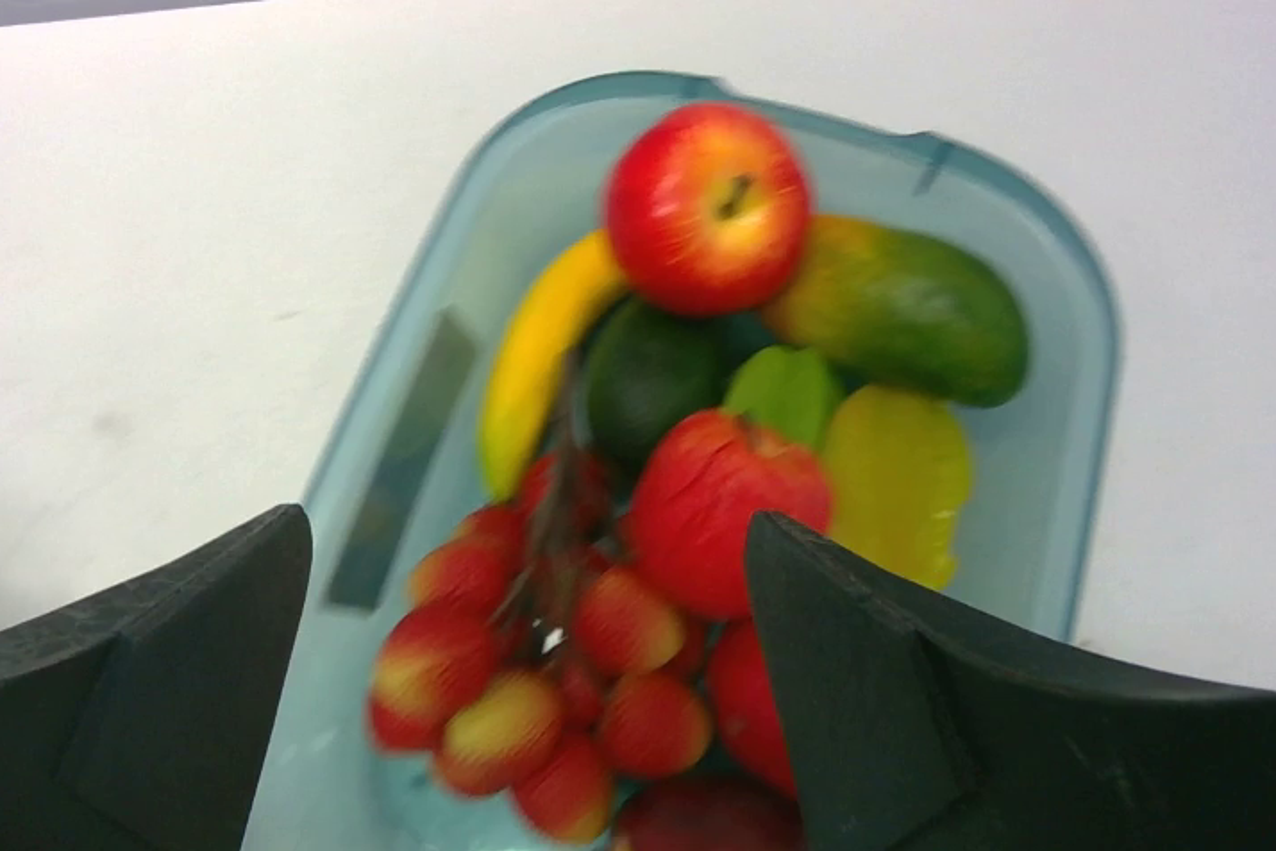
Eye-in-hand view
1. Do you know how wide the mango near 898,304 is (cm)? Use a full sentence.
The real-world width of the mango near 898,304 is close to 5.8 cm.
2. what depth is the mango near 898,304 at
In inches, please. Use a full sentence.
From the lens, the mango near 898,304 is about 11.4 in away.
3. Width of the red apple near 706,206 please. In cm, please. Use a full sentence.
A gripper closing on the red apple near 706,206 needs an opening of about 7.4 cm.
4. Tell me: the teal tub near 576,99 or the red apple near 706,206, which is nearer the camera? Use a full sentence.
Of the two, the teal tub near 576,99 and the red apple near 706,206, the one nearest the camera is the red apple.
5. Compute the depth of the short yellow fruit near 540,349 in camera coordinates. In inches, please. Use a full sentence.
In camera coordinates, the short yellow fruit near 540,349 has a depth of 13.3 in.
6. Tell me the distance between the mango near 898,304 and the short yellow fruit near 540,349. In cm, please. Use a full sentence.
The Euclidean distance from the mango near 898,304 to the short yellow fruit near 540,349 measures 14.3 cm.
